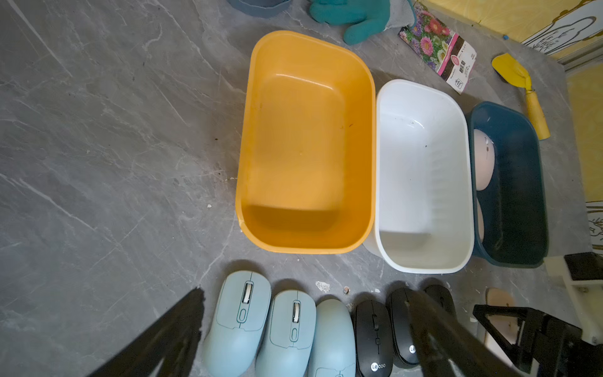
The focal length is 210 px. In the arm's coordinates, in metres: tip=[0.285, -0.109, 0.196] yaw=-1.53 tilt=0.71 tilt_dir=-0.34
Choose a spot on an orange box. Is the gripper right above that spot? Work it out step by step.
Orange box: pixel (306, 162)
Spot straight below the gripper: (259, 251)
Error right in the picture ≈ 0.064 m
Error up in the picture ≈ 0.113 m
Picture right, in the arm's axes = (cos(yaw), sin(yaw)) = (cos(-1.53), sin(-1.53)) = (0.041, -0.999)
Picture up, in the arm's axes = (-sin(yaw), cos(yaw)) = (0.999, 0.041)
Move = error right * picture right + error up * picture up = 0.064 * (0.041, -0.999) + 0.113 * (0.999, 0.041) = (0.116, -0.059) m
New position = tip + move = (0.285, -0.109) + (0.116, -0.059) = (0.401, -0.168) m
Length of the move = sqrt(0.116^2 + (-0.059)^2) = 0.130 m
Lined up (within 0.02 m)? 0.130 >= 0.02, so no
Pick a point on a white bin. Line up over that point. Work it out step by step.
White bin: pixel (421, 236)
Spot straight below the gripper: (259, 251)
Error right in the picture ≈ 0.262 m
Error up in the picture ≈ 0.013 m
Picture right, in the arm's axes = (cos(yaw), sin(yaw)) = (cos(-1.53), sin(-1.53)) = (0.041, -0.999)
Picture up, in the arm's axes = (-sin(yaw), cos(yaw)) = (0.999, 0.041)
Move = error right * picture right + error up * picture up = 0.262 * (0.041, -0.999) + 0.013 * (0.999, 0.041) = (0.024, -0.261) m
New position = tip + move = (0.285, -0.109) + (0.024, -0.261) = (0.309, -0.370) m
Length of the move = sqrt(0.024^2 + (-0.261)^2) = 0.262 m
Lined up before moving (within 0.02 m)? 0.262 >= 0.02, so no
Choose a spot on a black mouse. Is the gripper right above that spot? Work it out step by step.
Black mouse: pixel (371, 317)
Spot straight below the gripper: (259, 251)
Error right in the picture ≈ 0.151 m
Error up in the picture ≈ -0.084 m
Picture right, in the arm's axes = (cos(yaw), sin(yaw)) = (cos(-1.53), sin(-1.53)) = (0.041, -0.999)
Picture up, in the arm's axes = (-sin(yaw), cos(yaw)) = (0.999, 0.041)
Move = error right * picture right + error up * picture up = 0.151 * (0.041, -0.999) + (-0.084) * (0.999, 0.041) = (-0.078, -0.154) m
New position = tip + move = (0.285, -0.109) + (-0.078, -0.154) = (0.207, -0.263) m
Length of the move = sqrt((-0.078)^2 + (-0.154)^2) = 0.173 m
Lined up (within 0.02 m)? 0.173 >= 0.02, so no
